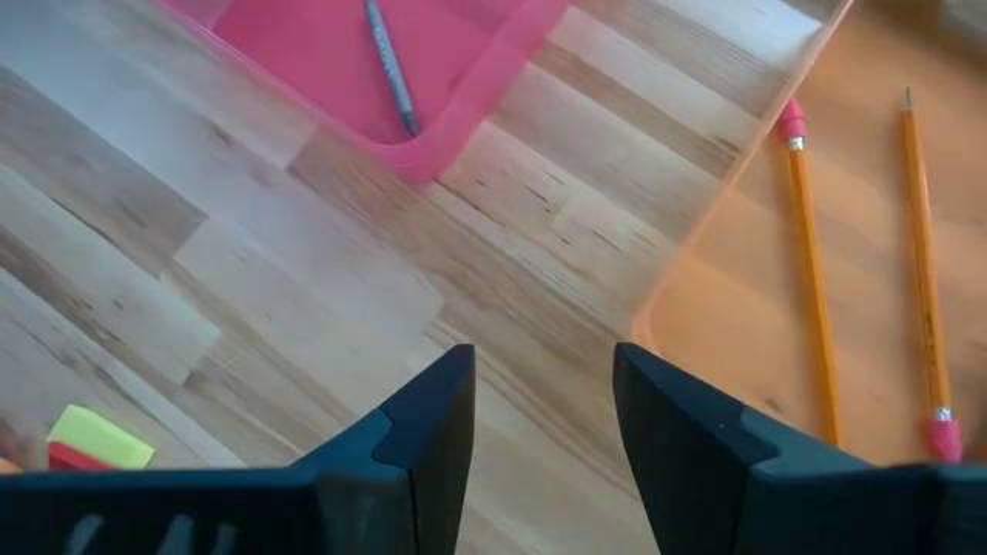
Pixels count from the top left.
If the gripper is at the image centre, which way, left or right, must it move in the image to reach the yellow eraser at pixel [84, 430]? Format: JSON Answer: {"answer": "left"}
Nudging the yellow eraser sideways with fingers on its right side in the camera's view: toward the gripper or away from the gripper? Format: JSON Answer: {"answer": "away from the gripper"}
